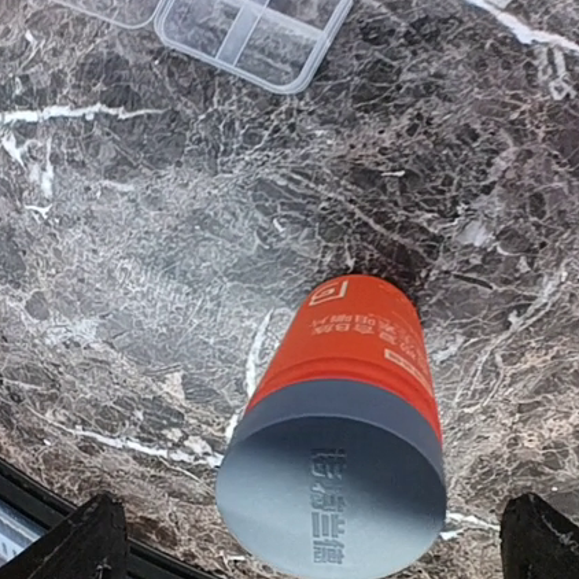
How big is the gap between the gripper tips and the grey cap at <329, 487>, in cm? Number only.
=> 1.2
